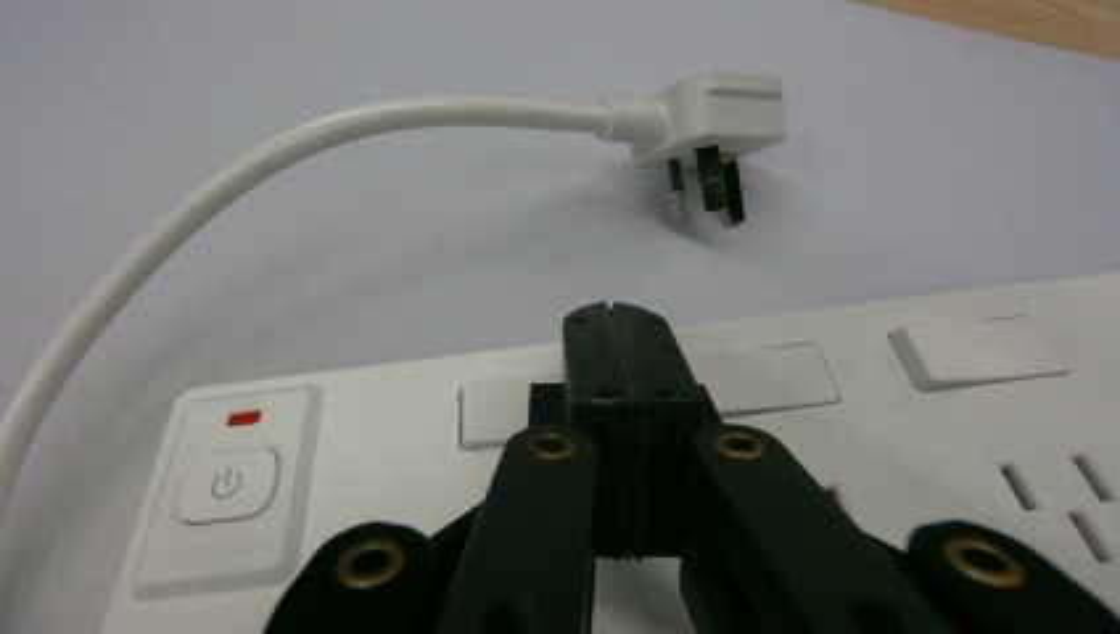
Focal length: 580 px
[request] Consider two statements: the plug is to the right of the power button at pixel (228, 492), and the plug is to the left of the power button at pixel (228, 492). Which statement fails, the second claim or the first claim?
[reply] the second claim
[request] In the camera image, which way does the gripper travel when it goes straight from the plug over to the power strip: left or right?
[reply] right
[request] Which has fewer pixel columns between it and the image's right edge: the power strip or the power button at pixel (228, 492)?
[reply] the power strip
